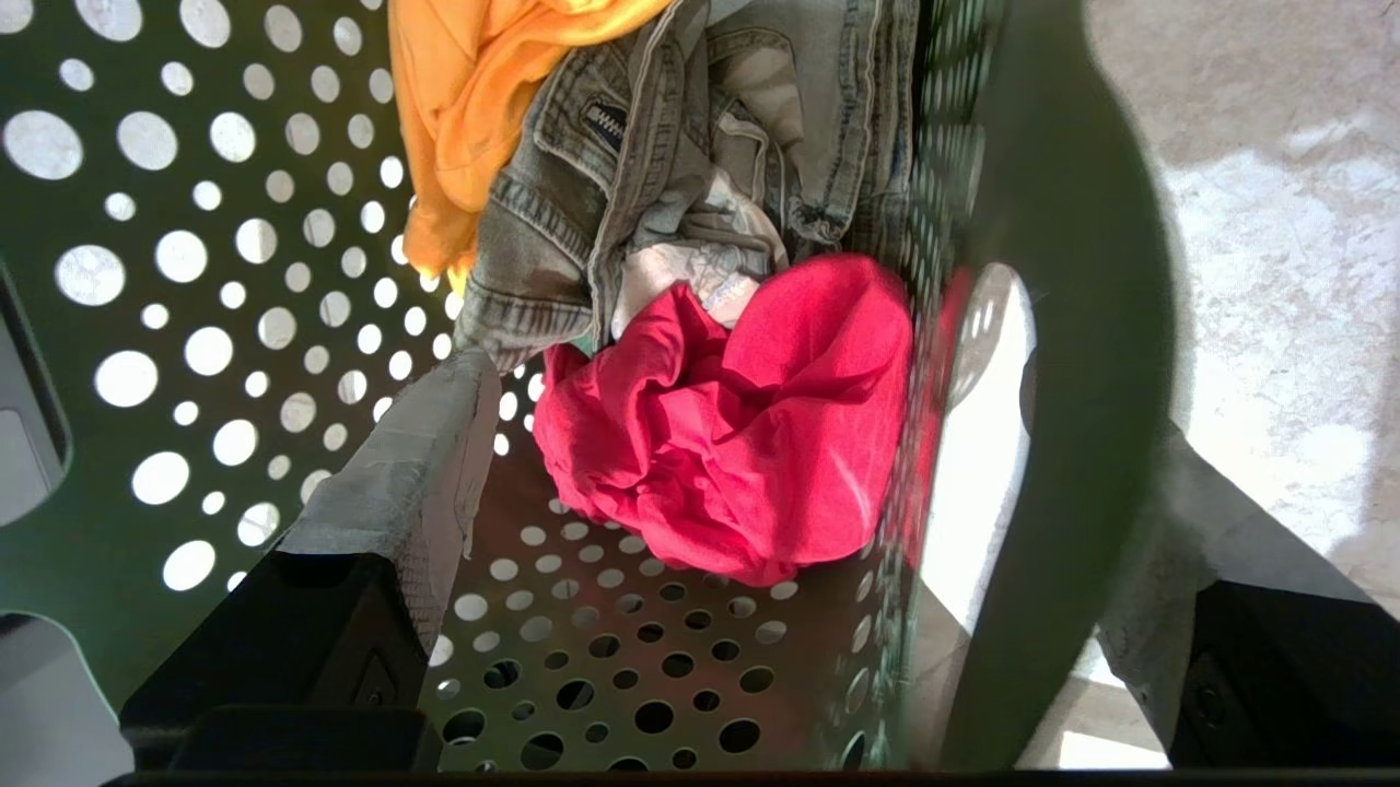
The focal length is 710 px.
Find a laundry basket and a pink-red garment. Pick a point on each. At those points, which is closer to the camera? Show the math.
Laundry basket: pixel (225, 320), depth ~ 27.1 cm
Pink-red garment: pixel (716, 433), depth ~ 33.0 cm
Depths: 27.1 < 33.0
Closer: laundry basket
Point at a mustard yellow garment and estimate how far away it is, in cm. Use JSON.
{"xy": [478, 50], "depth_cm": 30.6}
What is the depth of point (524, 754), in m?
0.289
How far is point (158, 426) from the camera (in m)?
0.255
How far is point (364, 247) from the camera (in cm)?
32.3
